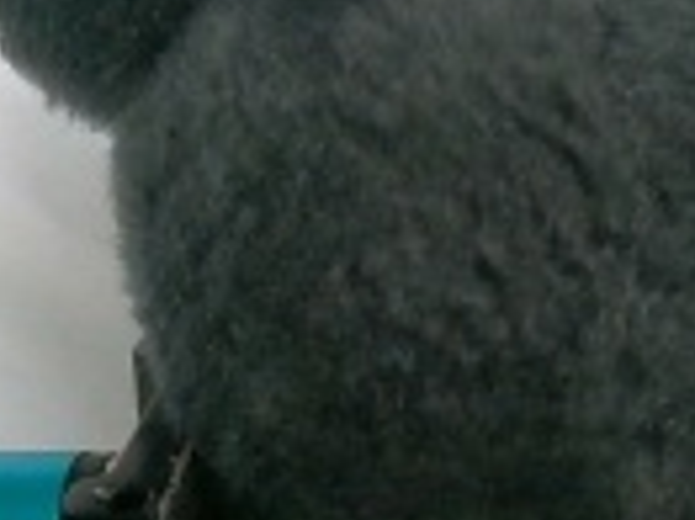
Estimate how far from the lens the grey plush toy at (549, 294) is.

~5.1 cm

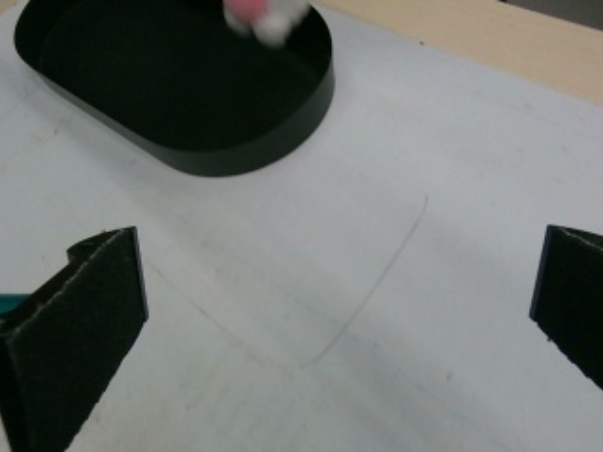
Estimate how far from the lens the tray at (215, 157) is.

~25.1 cm

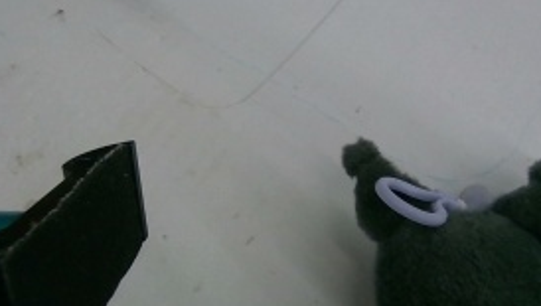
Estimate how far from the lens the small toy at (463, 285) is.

~13.3 cm

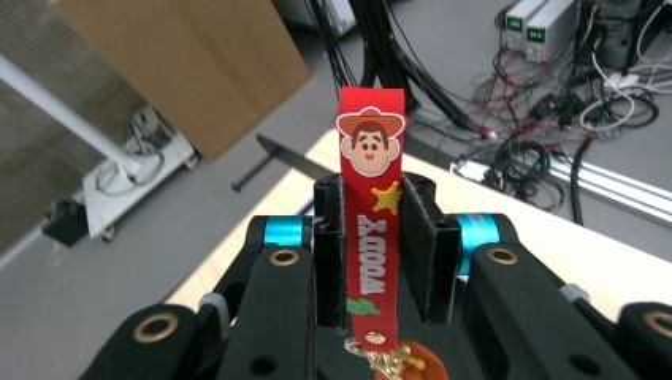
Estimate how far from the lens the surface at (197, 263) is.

~140.6 cm

